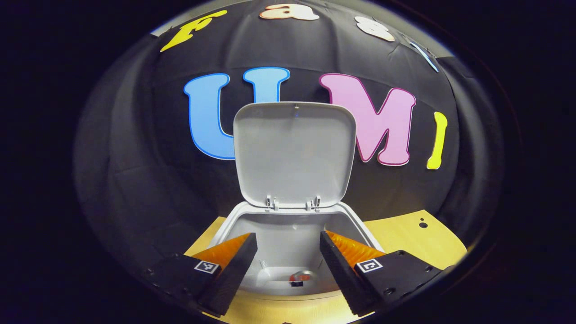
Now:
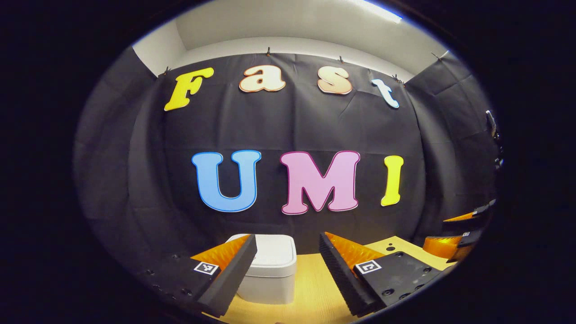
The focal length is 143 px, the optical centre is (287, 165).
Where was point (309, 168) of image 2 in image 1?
[360, 98]
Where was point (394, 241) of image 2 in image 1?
[425, 216]
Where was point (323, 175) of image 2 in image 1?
[377, 111]
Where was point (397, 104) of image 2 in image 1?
[436, 69]
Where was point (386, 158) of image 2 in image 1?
[435, 113]
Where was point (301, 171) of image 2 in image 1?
[348, 100]
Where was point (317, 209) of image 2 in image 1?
[365, 158]
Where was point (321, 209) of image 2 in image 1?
[369, 159]
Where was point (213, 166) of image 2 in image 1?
[214, 91]
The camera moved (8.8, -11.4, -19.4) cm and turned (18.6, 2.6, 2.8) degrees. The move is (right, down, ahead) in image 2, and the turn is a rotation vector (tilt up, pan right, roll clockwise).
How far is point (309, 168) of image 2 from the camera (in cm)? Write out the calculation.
Same point in image 1: (360, 98)
Lens distortion: too large to triangulate
Depth by eye ~ 58.0 cm
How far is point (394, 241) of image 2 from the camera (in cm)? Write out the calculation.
Same point in image 1: (425, 216)
Lens distortion: too large to triangulate
Depth by eye ~ 54.5 cm
